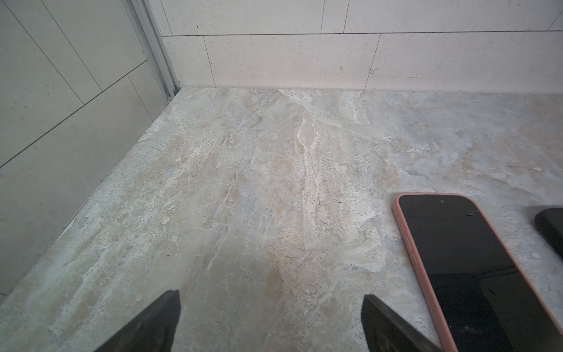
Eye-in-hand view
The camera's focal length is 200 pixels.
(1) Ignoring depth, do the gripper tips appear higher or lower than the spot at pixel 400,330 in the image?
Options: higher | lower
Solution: higher
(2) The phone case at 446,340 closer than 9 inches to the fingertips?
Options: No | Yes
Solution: Yes
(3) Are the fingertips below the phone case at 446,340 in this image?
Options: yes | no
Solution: no
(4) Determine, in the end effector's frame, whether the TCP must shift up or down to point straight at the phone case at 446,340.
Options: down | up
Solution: down
